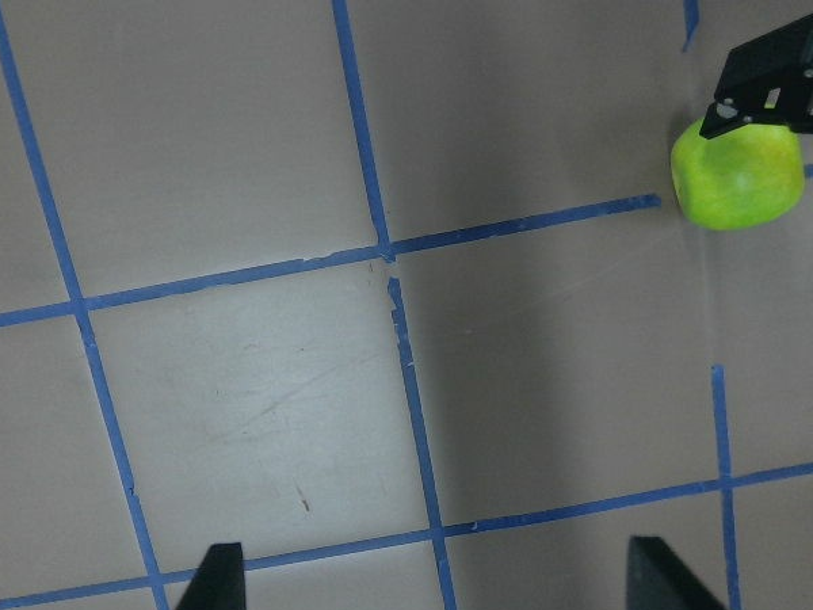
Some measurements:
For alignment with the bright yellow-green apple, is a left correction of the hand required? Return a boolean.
false
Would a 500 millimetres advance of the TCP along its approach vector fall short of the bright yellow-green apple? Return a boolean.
false
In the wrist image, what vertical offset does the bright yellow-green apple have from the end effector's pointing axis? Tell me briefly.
Roughly 126 millimetres up.
